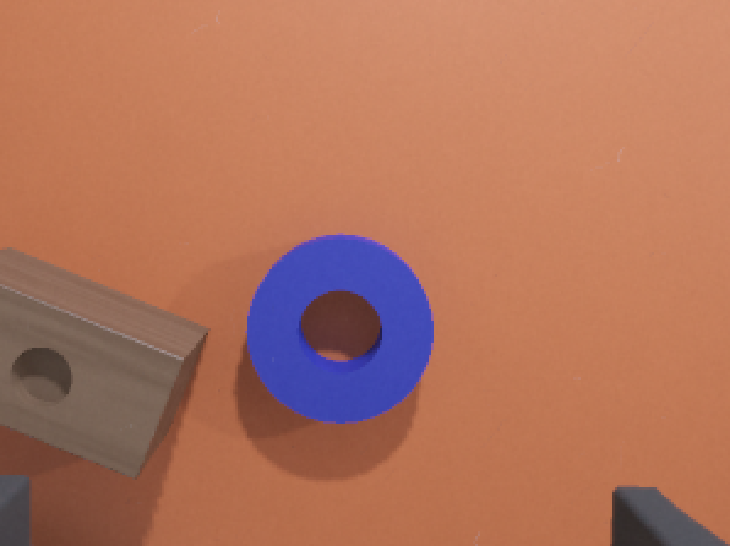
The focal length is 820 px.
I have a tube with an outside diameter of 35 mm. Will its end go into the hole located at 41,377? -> No.
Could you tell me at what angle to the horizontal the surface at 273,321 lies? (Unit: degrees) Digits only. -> 0
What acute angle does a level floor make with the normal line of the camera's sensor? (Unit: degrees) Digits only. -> 82
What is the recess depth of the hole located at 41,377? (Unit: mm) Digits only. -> 7
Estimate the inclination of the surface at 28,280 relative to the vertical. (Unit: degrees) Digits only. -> 0
